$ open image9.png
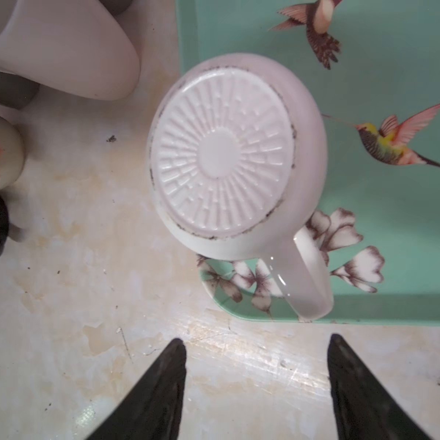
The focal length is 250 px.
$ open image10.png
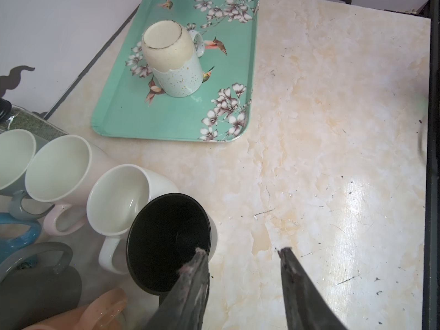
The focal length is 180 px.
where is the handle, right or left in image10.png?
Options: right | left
left
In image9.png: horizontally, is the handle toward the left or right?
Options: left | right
right
